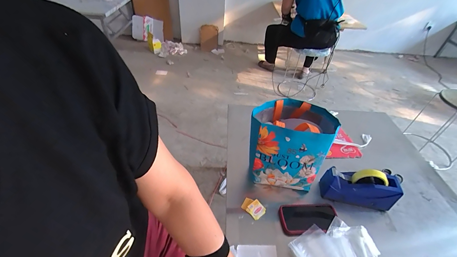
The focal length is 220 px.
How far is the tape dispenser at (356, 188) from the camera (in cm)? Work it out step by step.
Edges: (319, 187), (402, 191)
Real span ≈ 26.0 cm
Apparent span = sqrt((402 - 319)^2 + (191 - 187)^2) = 83 px
Depth = focal length * real span / apparent span = 220 * 26.0 / 83 = 68.9 cm
